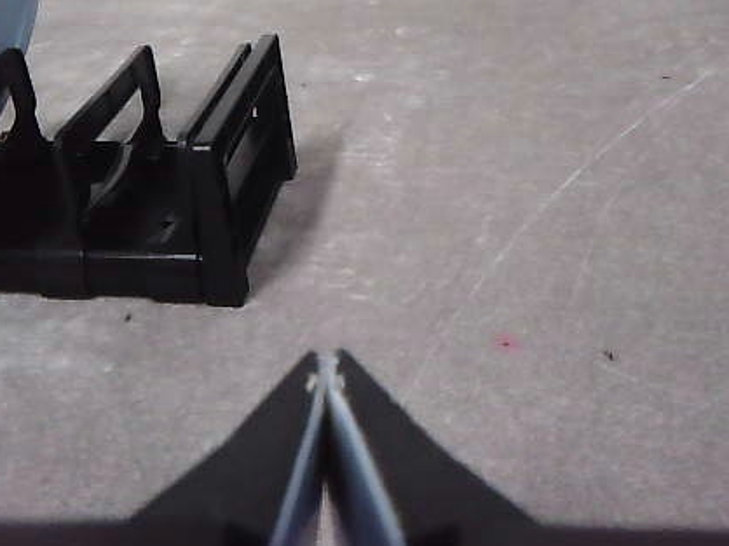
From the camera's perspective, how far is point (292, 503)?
0.09 metres

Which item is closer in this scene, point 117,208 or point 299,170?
point 117,208

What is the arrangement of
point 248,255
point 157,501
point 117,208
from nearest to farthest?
point 157,501 < point 248,255 < point 117,208

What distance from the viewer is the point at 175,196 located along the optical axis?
403 millimetres

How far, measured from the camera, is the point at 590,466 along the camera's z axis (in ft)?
0.86

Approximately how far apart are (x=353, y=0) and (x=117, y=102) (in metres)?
0.34

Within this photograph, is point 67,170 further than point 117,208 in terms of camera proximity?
No

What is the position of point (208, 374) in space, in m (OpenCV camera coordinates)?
(-0.061, 0.039, 0.307)

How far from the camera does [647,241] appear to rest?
13.88 inches

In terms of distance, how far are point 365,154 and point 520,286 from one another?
0.14 metres

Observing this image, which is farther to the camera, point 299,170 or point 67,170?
point 299,170

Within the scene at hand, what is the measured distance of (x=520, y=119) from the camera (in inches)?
17.81

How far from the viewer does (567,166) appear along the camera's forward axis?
1.337 feet

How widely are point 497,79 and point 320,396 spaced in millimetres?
421

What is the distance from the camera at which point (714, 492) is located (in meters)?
0.25

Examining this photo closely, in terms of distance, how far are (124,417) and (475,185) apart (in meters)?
0.21

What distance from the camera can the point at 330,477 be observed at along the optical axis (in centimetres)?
11.8

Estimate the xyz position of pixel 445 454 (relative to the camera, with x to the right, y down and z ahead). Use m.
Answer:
(0.010, 0.022, 0.097)

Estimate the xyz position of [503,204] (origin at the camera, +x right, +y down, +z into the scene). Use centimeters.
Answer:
(6.7, -3.3, 38.4)

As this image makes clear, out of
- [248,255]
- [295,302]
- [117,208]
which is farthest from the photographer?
[117,208]

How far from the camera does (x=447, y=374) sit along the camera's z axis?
0.979 ft

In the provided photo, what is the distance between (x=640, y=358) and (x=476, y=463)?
7.8cm

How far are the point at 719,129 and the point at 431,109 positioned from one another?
15.7 centimetres
